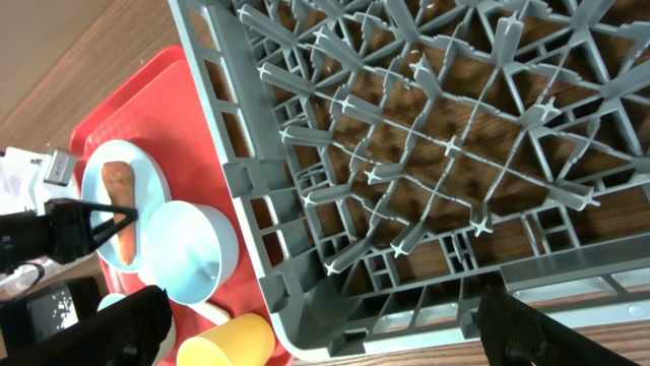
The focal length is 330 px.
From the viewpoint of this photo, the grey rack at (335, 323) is 27.3 cm away.
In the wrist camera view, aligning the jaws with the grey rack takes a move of 1.1 cm right and 14.9 cm down.
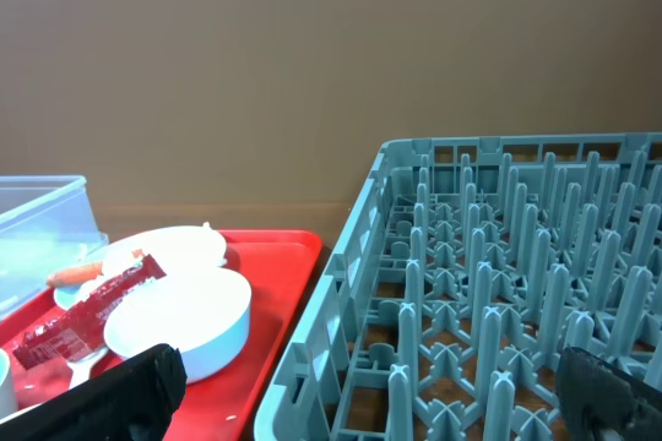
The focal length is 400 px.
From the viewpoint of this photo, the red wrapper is 33.8 cm away.
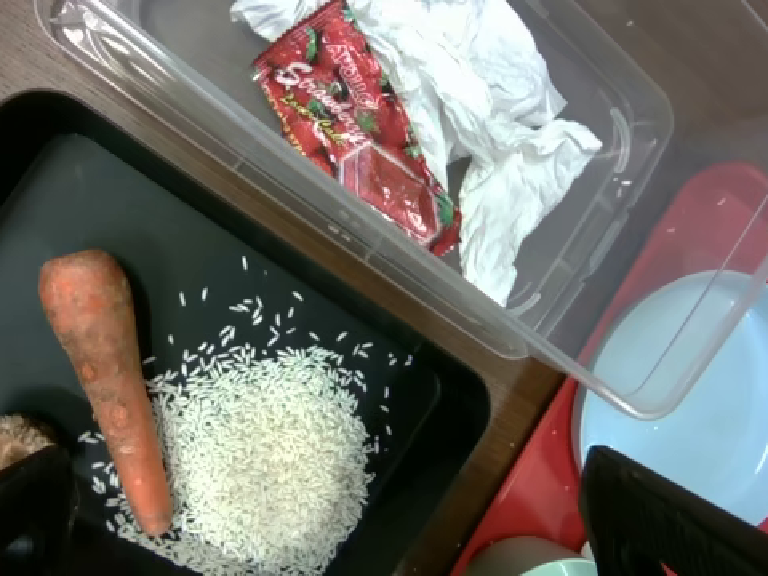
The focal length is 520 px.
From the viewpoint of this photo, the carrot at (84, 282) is 22.5 cm away.
